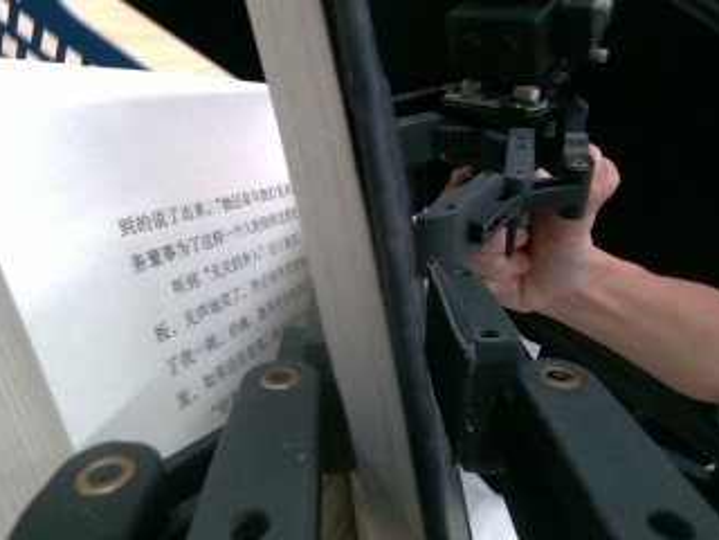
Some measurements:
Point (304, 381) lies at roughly 7.2 cm from the camera.
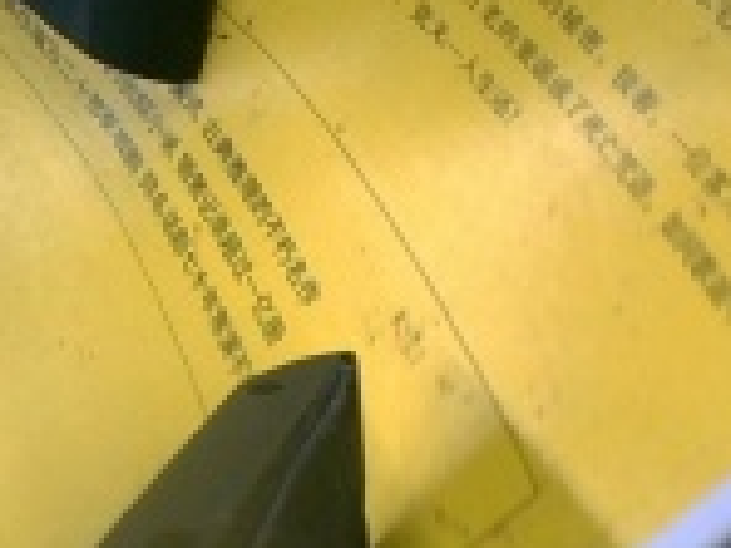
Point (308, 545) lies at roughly 8.4 cm from the camera.
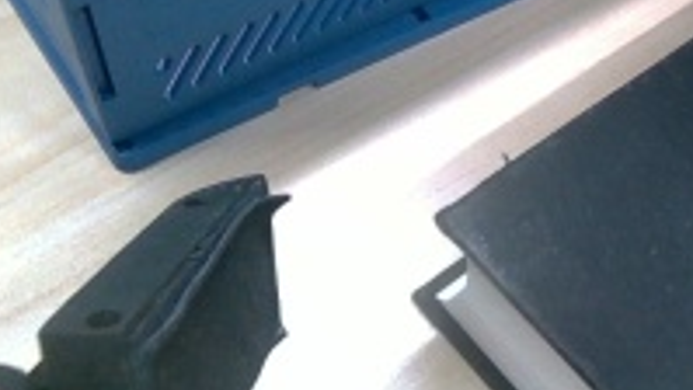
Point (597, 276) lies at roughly 12.9 cm from the camera.
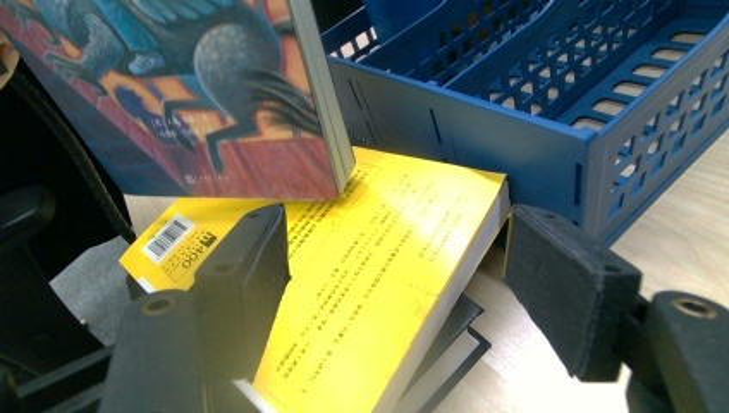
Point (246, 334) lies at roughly 7.1 cm from the camera.
